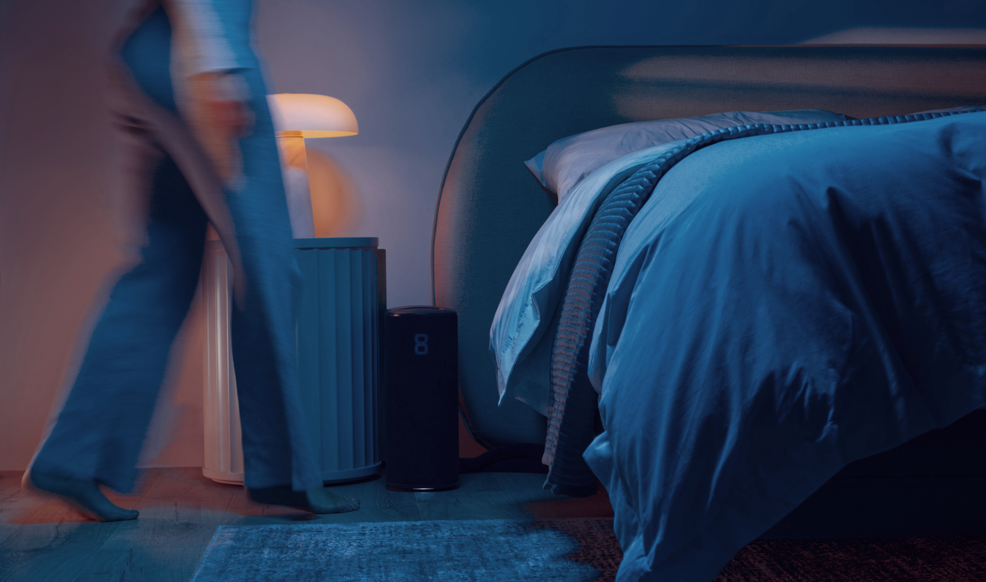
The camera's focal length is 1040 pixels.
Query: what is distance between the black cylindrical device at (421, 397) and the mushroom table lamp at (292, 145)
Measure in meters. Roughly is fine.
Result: approx 0.7 meters
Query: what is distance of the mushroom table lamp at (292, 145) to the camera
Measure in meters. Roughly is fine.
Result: 2.6 meters, roughly.
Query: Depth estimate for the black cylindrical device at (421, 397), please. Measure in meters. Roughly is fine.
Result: Somewhere near 2.4 meters.
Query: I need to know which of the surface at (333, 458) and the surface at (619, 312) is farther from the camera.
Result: The farther one is the surface at (333, 458).
